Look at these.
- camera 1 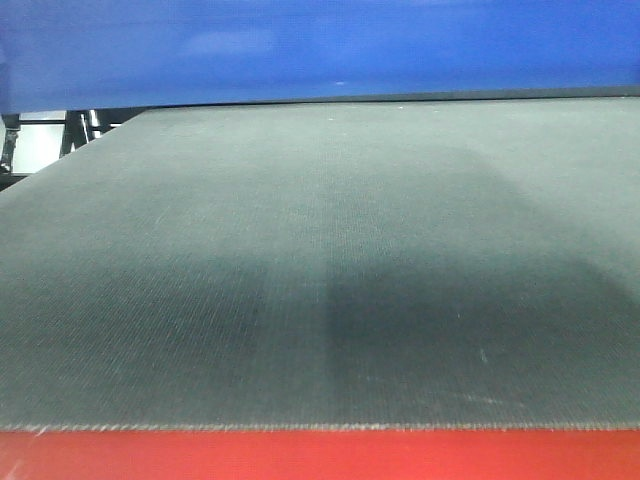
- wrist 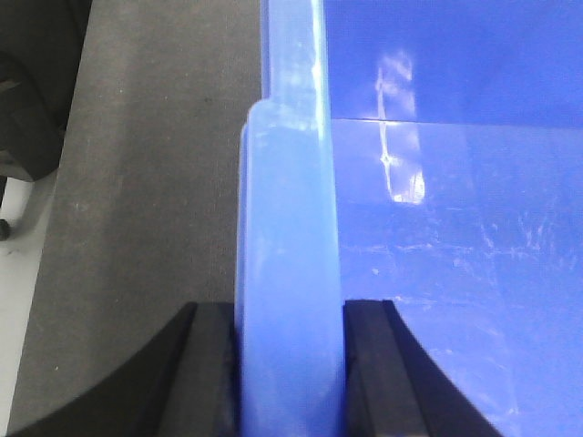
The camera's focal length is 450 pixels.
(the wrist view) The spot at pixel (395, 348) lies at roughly 8.7 centimetres from the camera.
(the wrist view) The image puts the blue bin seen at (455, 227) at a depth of 28.8 centimetres.
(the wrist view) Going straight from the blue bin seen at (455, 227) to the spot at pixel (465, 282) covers 3.5 centimetres.
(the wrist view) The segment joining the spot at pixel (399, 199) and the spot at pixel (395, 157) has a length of 3.4 centimetres.
